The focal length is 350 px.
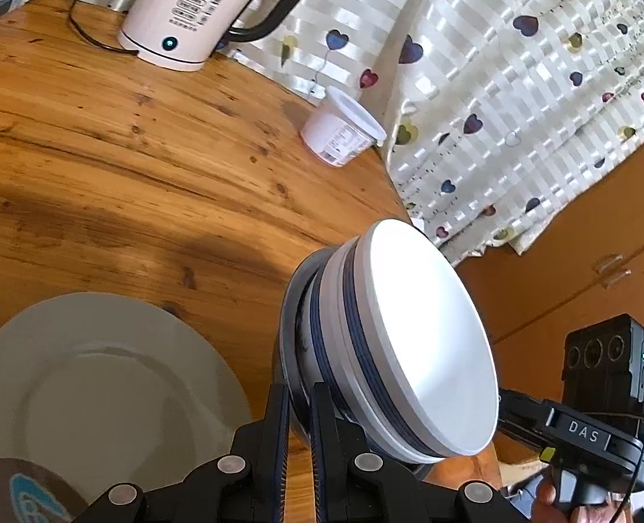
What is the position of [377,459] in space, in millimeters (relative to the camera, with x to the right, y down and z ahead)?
(14, 47, 74)

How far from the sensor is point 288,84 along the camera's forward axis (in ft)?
2.147

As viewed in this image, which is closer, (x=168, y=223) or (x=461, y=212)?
(x=168, y=223)

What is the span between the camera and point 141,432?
0.138 metres

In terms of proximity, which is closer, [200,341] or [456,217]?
[200,341]

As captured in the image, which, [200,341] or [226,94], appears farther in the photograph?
[226,94]

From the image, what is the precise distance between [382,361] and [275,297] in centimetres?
19.3

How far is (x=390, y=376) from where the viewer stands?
0.104 meters

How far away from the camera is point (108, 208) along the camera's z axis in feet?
0.727

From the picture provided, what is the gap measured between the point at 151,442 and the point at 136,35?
46.9 centimetres

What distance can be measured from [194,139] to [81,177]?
145 millimetres

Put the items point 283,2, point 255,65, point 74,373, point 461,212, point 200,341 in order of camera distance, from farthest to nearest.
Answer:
point 461,212 > point 255,65 > point 283,2 > point 200,341 > point 74,373

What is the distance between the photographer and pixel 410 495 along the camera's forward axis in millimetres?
61

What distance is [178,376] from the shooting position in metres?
0.163

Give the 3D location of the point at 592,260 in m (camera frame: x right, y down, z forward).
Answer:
(0.840, -0.034, 0.858)

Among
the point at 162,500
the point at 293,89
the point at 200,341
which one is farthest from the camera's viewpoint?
the point at 293,89

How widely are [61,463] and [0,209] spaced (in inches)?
6.60

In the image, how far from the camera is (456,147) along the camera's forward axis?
0.930m

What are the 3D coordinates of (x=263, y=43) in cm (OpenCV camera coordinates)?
(-9.8, -40.6, 55.7)

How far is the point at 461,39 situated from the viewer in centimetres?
55.8

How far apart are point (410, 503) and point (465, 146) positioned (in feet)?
3.384

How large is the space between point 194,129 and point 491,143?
870mm

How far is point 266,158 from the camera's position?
0.413m
